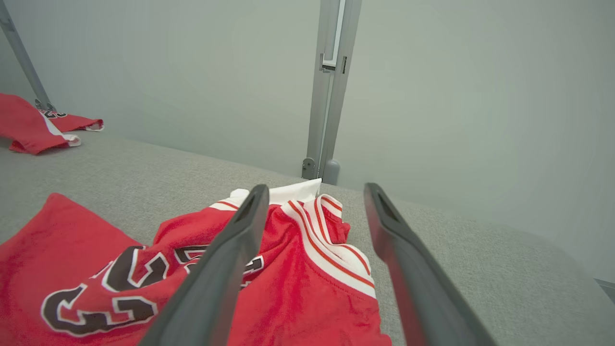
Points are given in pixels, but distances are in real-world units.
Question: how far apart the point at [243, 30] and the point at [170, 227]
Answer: 0.473 m

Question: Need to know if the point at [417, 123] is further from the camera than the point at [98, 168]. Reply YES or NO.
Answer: YES

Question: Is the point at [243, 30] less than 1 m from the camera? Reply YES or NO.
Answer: YES

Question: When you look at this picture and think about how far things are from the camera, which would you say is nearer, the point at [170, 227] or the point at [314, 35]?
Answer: the point at [170, 227]

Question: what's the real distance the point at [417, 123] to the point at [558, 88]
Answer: 0.263 m

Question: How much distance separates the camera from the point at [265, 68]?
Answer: 0.556 m

